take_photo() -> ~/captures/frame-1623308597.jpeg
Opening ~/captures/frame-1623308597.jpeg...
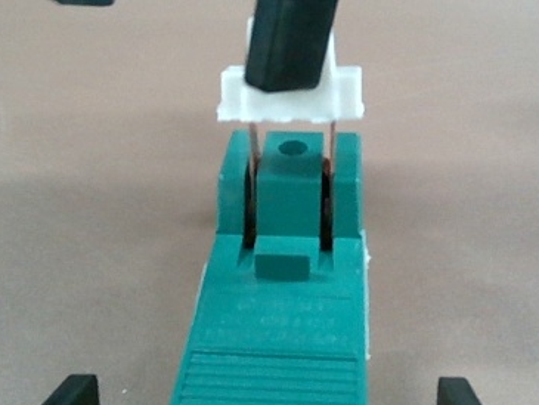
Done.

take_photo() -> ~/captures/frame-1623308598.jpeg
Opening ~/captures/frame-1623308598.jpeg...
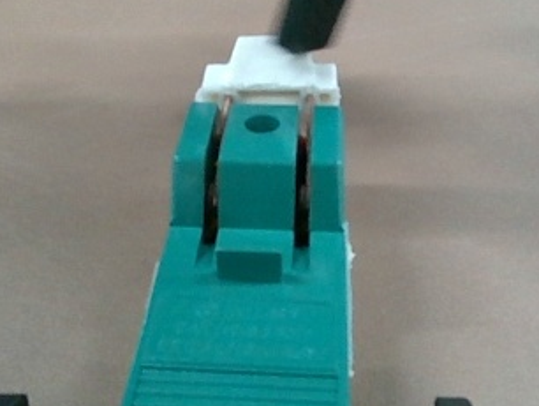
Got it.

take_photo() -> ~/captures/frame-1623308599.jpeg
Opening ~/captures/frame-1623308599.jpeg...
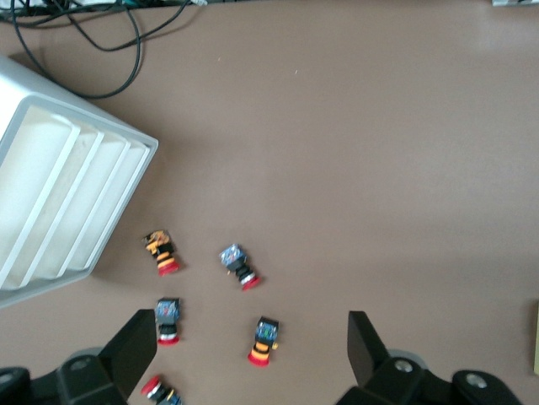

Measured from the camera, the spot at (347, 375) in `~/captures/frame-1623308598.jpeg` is 13.4 cm away.
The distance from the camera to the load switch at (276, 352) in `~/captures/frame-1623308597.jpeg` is 13.5 cm.
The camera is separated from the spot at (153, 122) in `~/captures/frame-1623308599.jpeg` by 59.0 cm.
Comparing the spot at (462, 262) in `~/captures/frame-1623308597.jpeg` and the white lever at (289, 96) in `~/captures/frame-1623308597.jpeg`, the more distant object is the spot at (462, 262) in `~/captures/frame-1623308597.jpeg`.
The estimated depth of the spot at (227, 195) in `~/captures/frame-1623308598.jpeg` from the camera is 16.4 cm.
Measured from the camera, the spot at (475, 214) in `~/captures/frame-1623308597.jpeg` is 22.0 cm away.
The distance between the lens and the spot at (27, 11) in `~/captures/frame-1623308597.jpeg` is 43.6 cm.
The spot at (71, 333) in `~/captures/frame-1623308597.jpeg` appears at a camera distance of 18.5 cm.
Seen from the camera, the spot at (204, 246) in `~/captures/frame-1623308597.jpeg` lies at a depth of 21.4 cm.
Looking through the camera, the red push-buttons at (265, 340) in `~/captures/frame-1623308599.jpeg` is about 55.4 cm away.
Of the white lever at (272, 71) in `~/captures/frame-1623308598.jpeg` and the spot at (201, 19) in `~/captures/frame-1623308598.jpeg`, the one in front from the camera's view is the white lever at (272, 71) in `~/captures/frame-1623308598.jpeg`.
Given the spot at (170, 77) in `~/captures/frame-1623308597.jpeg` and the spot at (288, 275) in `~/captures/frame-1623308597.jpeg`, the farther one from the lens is the spot at (170, 77) in `~/captures/frame-1623308597.jpeg`.
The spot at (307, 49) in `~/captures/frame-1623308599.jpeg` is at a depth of 56.2 cm.
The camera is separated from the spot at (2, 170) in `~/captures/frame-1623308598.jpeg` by 24.5 cm.
